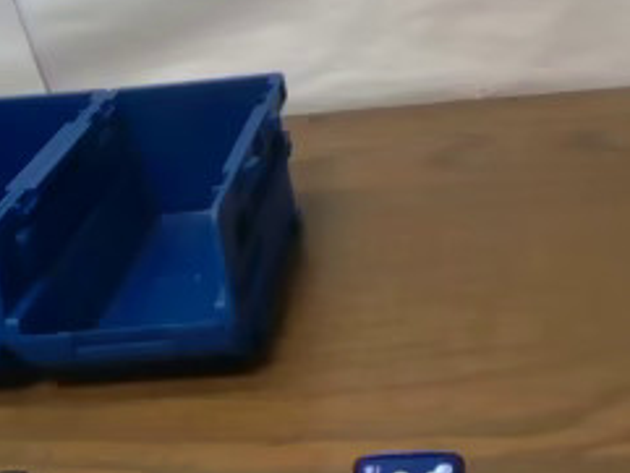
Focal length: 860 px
estimated 3D distance, the spot at column 320, row 307 to the spot at column 126, row 283 (inches) = 4
camera range to the spot at column 320, row 307 (inches) = 17
line length the spot at column 257, row 416 to the spot at column 124, row 139 (inches) = 7
distance from camera to the spot at column 213, row 124 (inches) = 19
